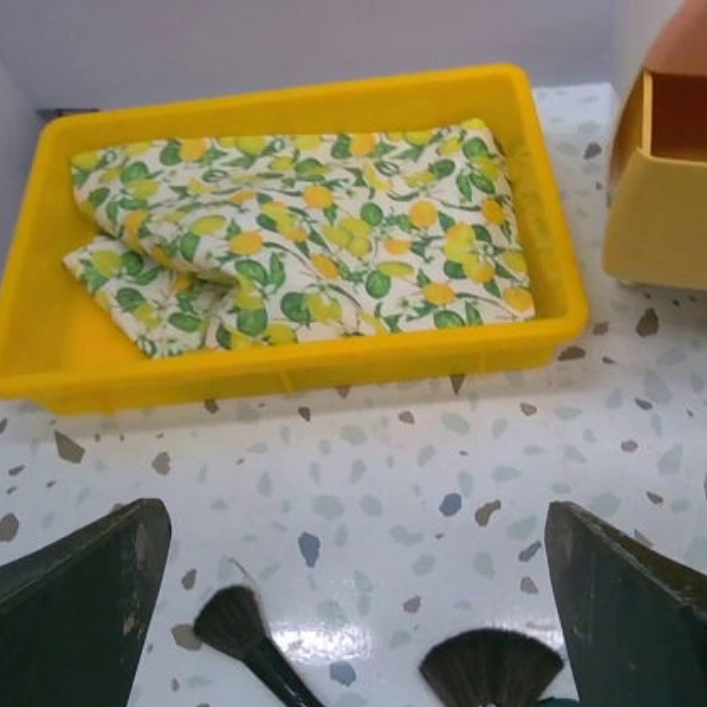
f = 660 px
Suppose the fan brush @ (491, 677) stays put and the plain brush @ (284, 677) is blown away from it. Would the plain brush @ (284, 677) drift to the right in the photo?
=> no
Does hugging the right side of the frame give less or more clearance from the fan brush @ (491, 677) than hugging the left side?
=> less
